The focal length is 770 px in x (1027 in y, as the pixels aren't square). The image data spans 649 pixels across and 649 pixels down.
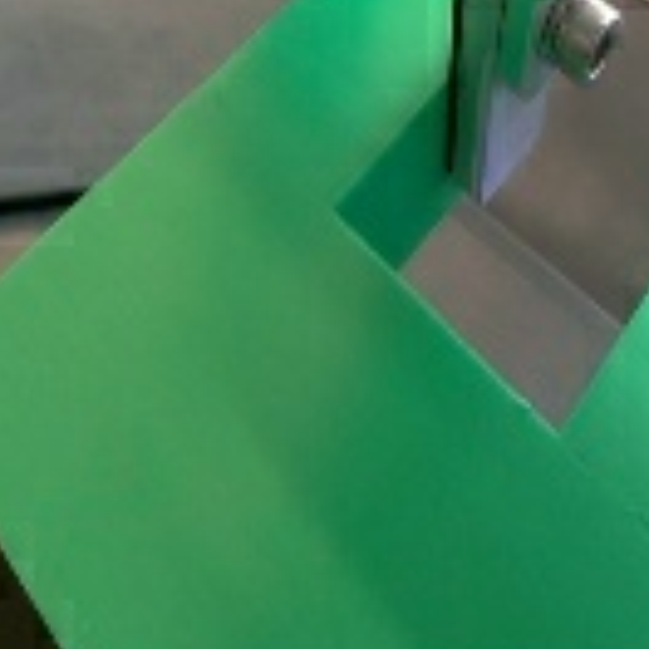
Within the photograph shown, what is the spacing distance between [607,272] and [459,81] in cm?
41.7

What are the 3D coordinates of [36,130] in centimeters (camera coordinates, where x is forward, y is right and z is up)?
(32.9, -12.1, 6.2)

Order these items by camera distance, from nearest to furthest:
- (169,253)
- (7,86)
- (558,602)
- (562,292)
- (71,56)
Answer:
(558,602), (169,253), (7,86), (71,56), (562,292)

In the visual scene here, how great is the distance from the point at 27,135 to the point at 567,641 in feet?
0.960

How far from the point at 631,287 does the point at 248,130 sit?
0.429 m

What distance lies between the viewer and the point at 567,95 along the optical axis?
1.686ft

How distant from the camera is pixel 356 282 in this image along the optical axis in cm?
11.0

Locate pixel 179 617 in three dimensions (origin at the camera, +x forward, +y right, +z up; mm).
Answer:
(96, -17, -26)

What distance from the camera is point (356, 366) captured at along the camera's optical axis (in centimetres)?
10.6

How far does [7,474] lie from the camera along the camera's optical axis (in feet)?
0.343

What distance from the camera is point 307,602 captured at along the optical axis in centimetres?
9.5

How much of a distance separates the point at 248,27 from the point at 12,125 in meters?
0.160

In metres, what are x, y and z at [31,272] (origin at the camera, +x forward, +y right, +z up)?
(0.115, -0.043, 0.006)

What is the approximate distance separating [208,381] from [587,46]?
65 mm

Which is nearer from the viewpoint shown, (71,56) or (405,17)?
(405,17)

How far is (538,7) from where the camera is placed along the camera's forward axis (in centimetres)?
10.6

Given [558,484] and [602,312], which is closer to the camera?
[558,484]

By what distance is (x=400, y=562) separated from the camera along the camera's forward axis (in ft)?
0.314

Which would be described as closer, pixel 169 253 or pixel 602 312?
pixel 169 253

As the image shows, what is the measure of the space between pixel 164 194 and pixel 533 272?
0.416 m

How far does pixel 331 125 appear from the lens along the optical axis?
0.121 m

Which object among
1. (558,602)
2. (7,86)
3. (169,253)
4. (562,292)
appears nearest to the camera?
(558,602)

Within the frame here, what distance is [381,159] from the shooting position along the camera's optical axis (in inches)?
4.68
